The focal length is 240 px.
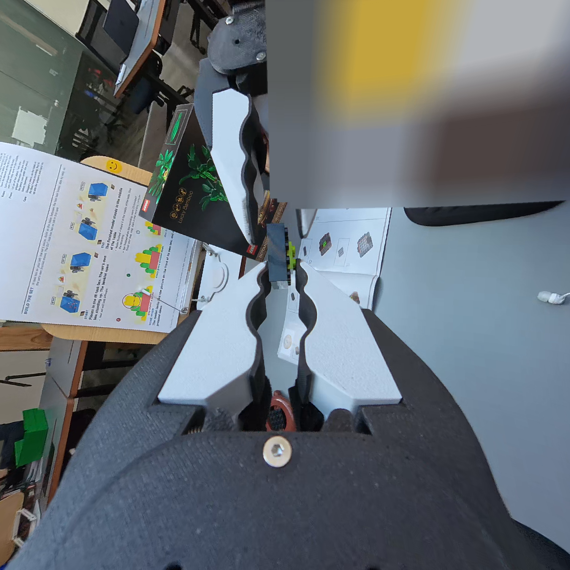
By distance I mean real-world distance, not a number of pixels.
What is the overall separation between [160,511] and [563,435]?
1.306ft

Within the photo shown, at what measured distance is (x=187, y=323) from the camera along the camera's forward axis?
89mm

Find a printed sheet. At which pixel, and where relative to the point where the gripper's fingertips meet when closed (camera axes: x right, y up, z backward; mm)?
(77, 240), offset (-365, 64, -268)

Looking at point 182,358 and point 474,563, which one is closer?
point 474,563

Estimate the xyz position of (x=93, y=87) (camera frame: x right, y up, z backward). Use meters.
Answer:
(-2.722, 2.811, -3.408)

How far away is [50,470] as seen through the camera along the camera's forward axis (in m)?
1.309

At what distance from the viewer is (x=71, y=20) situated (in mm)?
3154

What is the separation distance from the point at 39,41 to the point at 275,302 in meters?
4.921

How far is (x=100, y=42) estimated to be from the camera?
244.1 centimetres

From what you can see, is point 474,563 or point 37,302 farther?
point 37,302

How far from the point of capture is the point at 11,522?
1325mm

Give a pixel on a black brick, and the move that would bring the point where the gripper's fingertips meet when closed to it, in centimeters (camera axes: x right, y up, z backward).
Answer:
[277,253], offset (-0.3, 0.3, 2.6)

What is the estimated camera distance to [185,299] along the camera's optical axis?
497 millimetres

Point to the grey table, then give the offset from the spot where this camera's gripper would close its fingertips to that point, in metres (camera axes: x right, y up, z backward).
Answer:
(462,339), offset (0.238, -0.087, -0.166)

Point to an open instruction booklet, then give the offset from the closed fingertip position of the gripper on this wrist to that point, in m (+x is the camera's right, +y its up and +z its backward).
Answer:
(339,246), offset (0.105, 0.059, -0.304)

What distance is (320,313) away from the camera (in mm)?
93

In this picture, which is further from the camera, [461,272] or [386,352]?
[461,272]

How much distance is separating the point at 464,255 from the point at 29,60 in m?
4.988

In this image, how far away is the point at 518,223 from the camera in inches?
11.98

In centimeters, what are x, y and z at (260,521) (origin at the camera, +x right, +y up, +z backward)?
(-0.4, -4.1, -4.1)

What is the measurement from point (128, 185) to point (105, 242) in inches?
4.67

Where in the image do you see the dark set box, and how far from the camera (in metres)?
[191,197], 0.401 metres
